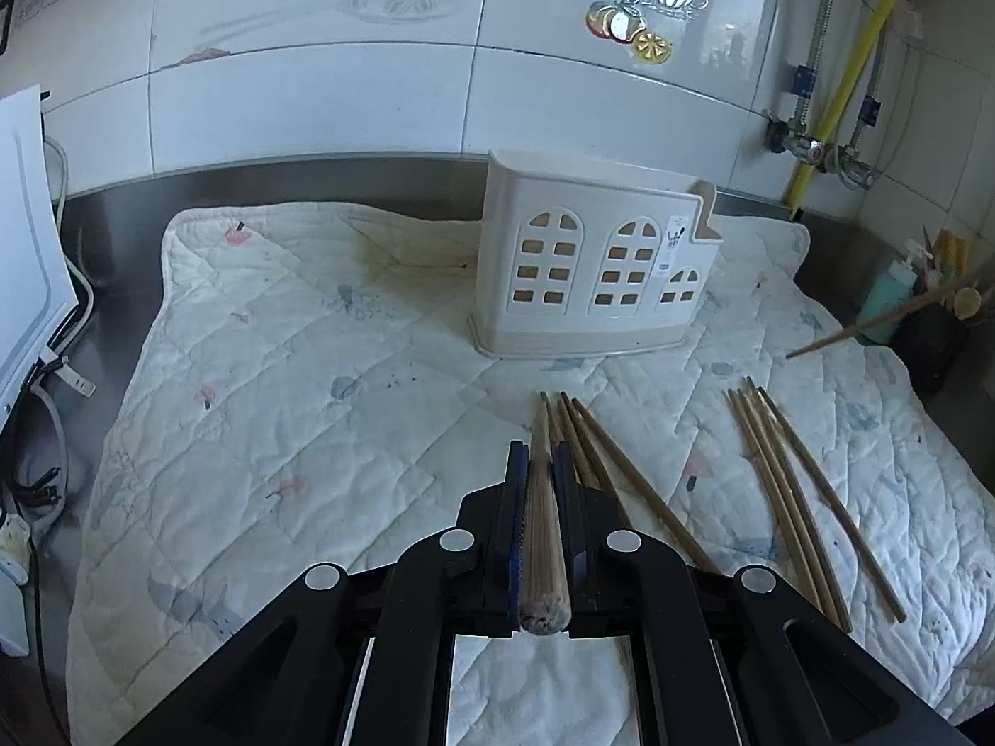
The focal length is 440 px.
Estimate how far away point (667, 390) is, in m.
0.332
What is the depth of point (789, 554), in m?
0.220
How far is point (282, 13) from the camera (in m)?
0.245
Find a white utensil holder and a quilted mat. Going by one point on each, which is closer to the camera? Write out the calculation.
White utensil holder: at (596, 268), depth ≈ 30.3 cm
Quilted mat: at (290, 397), depth ≈ 25.5 cm
Depths: 25.5 < 30.3
Closer to the camera: quilted mat
